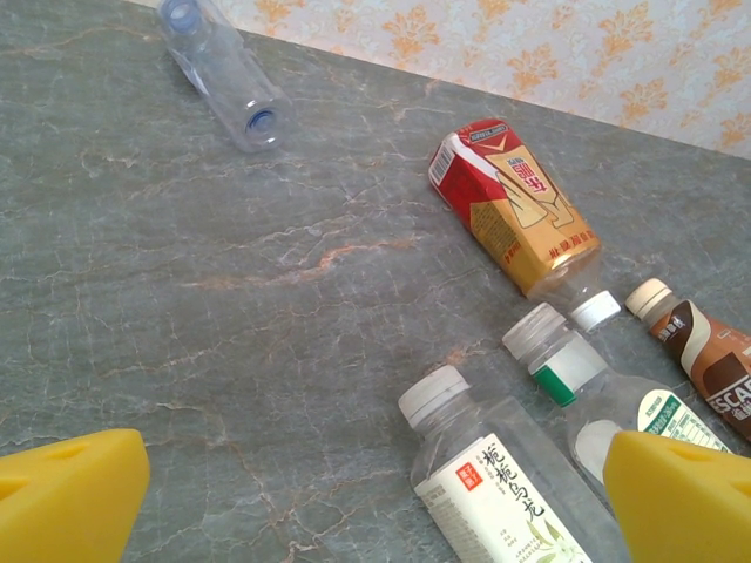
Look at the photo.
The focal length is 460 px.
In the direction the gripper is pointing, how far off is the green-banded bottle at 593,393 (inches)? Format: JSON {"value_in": 6.1}
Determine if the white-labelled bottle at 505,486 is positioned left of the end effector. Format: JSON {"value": false}
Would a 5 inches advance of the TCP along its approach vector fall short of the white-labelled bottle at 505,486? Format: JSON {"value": false}
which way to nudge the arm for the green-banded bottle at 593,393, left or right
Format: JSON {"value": "right"}
